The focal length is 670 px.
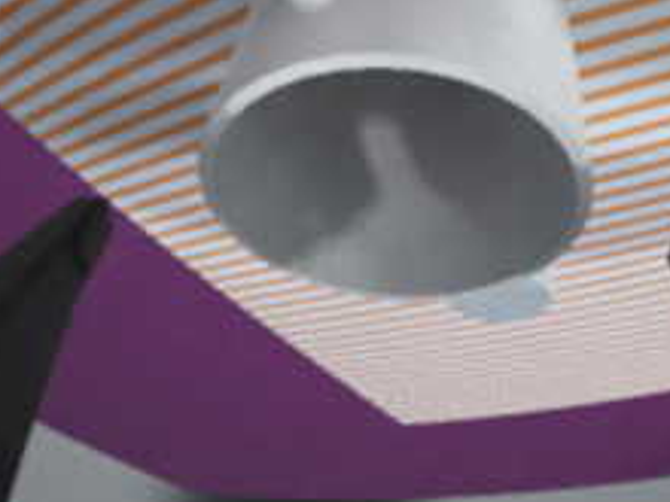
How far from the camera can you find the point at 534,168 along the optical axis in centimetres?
16.5

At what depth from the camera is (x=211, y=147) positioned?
13.1cm

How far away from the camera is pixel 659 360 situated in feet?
1.380

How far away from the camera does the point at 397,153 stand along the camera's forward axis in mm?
197

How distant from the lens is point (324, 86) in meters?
0.200

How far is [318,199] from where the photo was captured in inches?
7.14

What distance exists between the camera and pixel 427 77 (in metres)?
0.214
